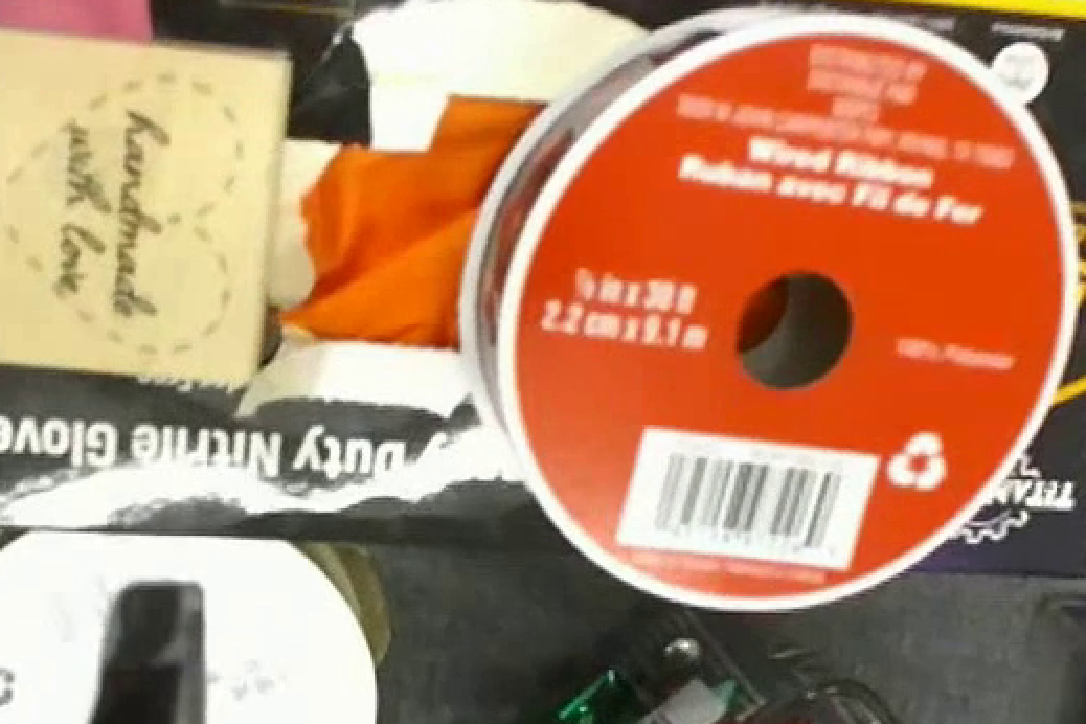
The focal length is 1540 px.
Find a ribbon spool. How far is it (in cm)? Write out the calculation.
Position in the image: (773, 247)
Edge pixels: (530, 487), (1027, 114)
Size in the image = sqrt((1027 - 530)**2 + (487 - 114)**2) = 621 px
Actual size ~ 9.9 cm
Depth = focal length * actual size / size in the image = 1540 * 9.9 / 621 = 24.6 cm
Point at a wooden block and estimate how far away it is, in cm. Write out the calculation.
Position in the image: (114, 132)
Edge pixels: (95, 370), (125, 43)
Size in the image = sqrt((125 - 95)**2 + (370 - 43)**2) = 328 px
Actual size ~ 5.1 cm
Depth = focal length * actual size / size in the image = 1540 * 5.1 / 328 = 23.9 cm
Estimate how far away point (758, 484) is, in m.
0.261
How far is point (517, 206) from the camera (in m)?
0.249
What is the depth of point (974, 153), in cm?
24.6
